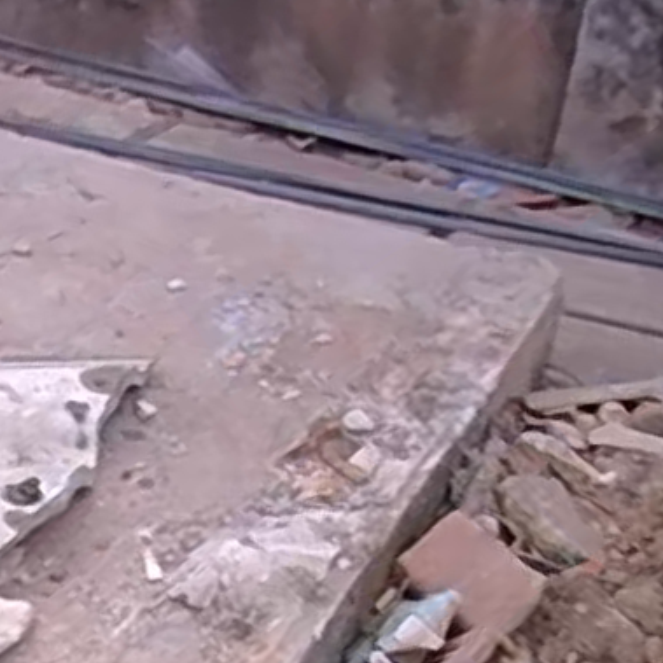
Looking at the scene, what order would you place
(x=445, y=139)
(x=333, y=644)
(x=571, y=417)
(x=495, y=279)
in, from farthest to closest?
(x=445, y=139) > (x=495, y=279) > (x=571, y=417) > (x=333, y=644)

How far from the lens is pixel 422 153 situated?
2093mm

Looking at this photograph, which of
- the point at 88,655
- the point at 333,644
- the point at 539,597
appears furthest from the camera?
the point at 539,597

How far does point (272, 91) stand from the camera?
2.236 m

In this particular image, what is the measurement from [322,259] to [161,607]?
623 millimetres

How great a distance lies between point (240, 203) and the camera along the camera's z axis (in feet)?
4.676

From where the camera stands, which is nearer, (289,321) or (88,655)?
(88,655)

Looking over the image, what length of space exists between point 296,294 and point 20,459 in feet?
1.380

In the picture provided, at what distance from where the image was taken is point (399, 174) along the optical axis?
2012 millimetres

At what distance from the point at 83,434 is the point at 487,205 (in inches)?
44.20

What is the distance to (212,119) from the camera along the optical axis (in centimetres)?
219.9

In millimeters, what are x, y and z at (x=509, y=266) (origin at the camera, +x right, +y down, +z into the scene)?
(196, -70, 1311)

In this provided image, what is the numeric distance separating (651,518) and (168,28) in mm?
1623

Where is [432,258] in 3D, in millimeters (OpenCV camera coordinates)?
(115, -83, 1354)

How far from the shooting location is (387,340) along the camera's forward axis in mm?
1142

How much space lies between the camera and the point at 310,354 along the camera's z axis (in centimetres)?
109.9

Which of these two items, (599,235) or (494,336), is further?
(599,235)

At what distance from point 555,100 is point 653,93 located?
0.155 meters

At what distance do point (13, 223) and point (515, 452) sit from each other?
64.7 centimetres

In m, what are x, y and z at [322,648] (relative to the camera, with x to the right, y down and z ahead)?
(-0.005, 0.215, 0.770)

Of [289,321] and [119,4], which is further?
[119,4]

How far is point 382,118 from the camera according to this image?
2.160 meters

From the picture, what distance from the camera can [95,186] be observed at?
1.442 m
